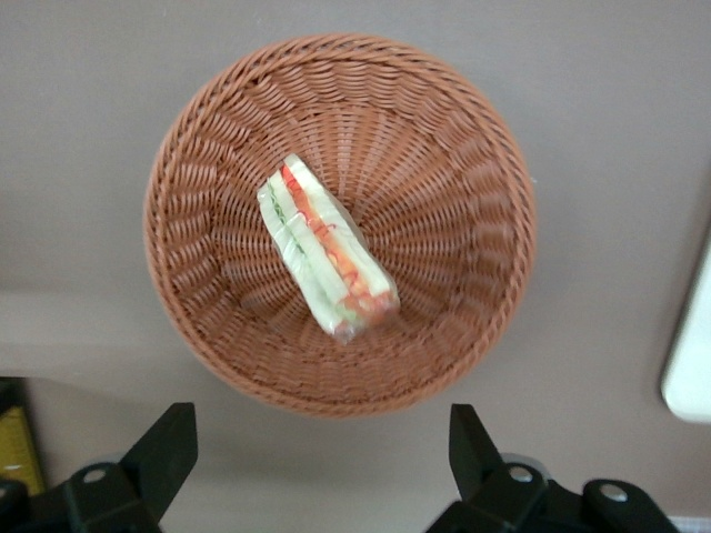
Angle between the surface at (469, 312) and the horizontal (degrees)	61
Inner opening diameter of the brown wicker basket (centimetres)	27
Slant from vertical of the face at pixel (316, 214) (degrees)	41
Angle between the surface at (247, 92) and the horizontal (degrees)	61
